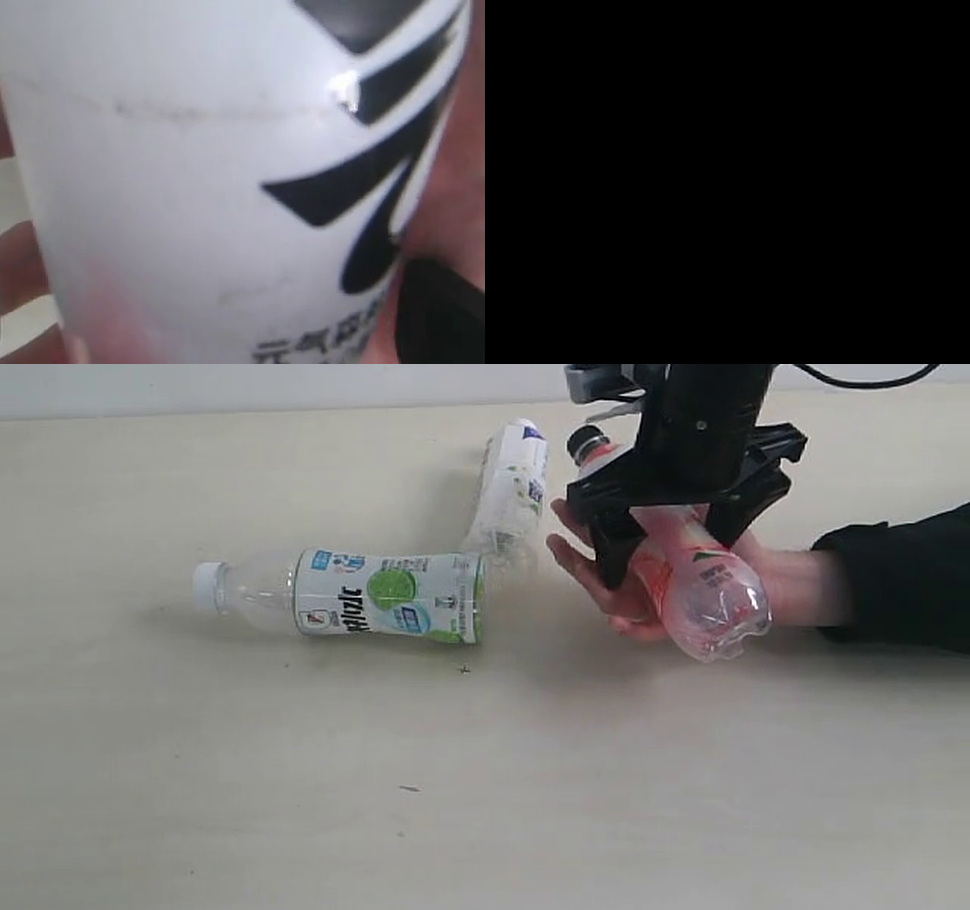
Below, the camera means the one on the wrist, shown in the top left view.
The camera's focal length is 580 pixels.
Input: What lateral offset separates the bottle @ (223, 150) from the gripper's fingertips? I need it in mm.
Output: right: 1 mm
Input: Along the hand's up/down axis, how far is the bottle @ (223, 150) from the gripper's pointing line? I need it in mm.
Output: up: 49 mm
